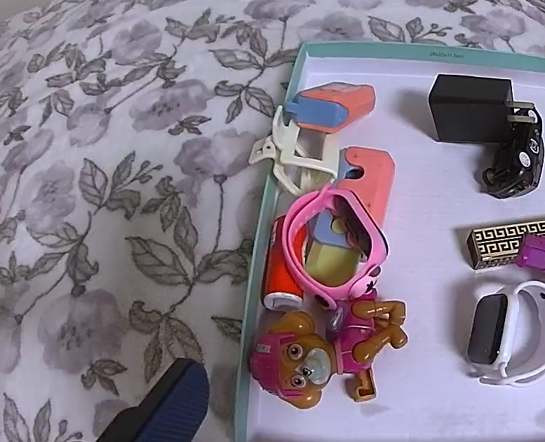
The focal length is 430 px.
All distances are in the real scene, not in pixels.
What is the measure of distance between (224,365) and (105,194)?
16.6 cm

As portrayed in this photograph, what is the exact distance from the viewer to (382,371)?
212mm

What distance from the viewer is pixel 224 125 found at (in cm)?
32.9

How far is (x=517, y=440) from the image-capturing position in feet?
0.579

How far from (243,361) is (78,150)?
252 mm

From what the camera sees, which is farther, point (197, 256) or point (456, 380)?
point (197, 256)

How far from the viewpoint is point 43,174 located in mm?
350

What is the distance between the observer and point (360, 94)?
0.274 metres

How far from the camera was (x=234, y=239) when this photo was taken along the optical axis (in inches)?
10.82

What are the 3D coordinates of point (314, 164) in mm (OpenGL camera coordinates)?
(23, 31, -238)

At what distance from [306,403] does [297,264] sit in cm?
7.0

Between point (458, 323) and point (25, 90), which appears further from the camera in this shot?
point (25, 90)

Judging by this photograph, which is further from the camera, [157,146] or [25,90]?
[25,90]

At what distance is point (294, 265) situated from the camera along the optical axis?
209mm

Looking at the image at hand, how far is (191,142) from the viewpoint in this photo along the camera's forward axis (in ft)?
1.073

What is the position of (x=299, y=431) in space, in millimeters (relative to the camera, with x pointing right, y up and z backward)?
(9, -108, -206)

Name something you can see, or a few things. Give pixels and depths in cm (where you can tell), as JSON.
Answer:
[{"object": "black charger", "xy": [471, 106], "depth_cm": 24.0}, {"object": "gold patterned bar", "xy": [530, 235]}, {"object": "pink dog toy", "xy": [323, 354], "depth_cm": 19.4}, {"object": "white watch", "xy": [513, 327], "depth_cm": 17.6}, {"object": "floral blanket", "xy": [95, 190], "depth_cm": 32.3}, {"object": "cream hair clip", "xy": [291, 155], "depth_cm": 24.3}]

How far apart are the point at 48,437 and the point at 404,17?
0.449 meters
